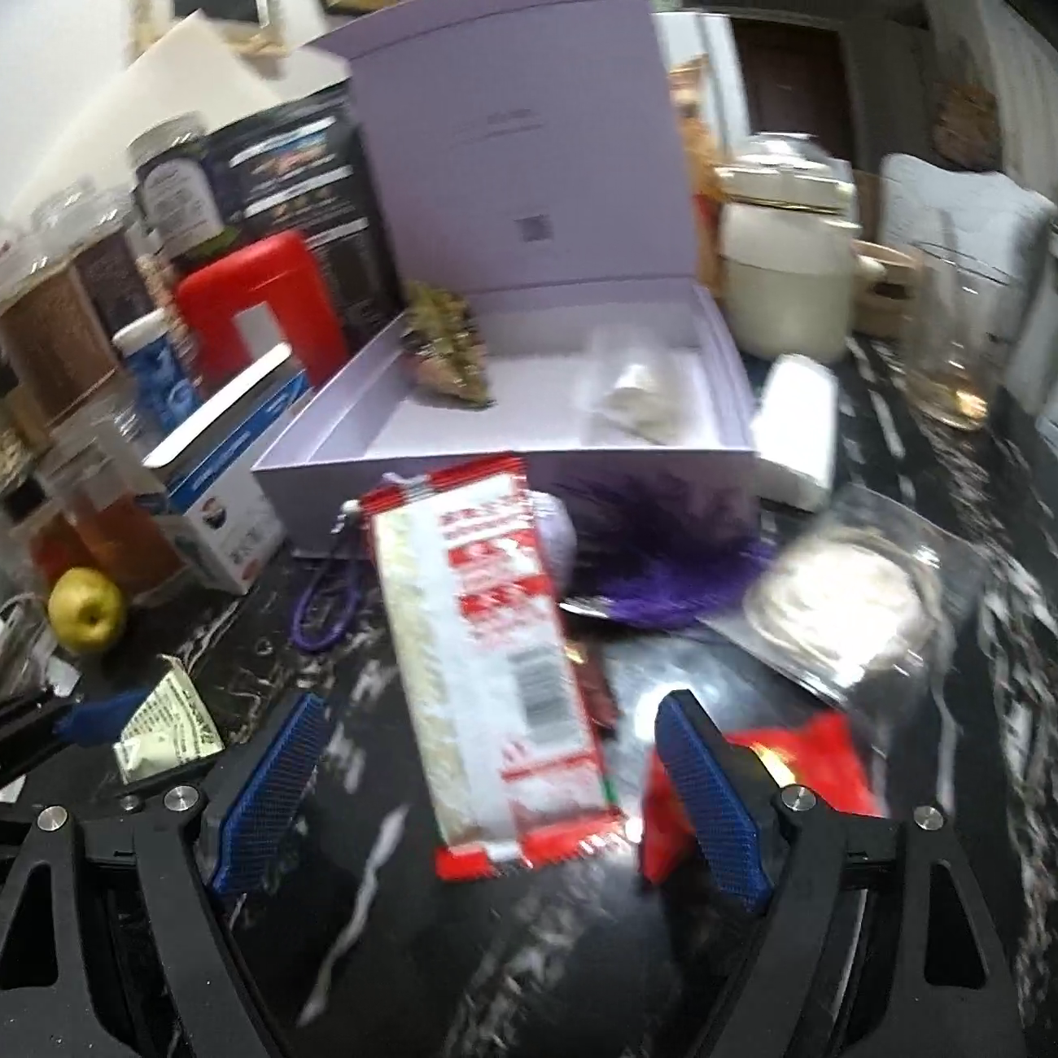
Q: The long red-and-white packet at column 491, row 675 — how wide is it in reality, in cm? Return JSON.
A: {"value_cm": 5.2}
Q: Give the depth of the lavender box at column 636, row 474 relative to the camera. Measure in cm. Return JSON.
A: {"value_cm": 16.9}
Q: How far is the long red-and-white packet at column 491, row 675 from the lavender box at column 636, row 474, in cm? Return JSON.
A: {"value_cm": 8.5}
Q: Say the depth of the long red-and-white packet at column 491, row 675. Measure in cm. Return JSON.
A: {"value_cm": 14.8}
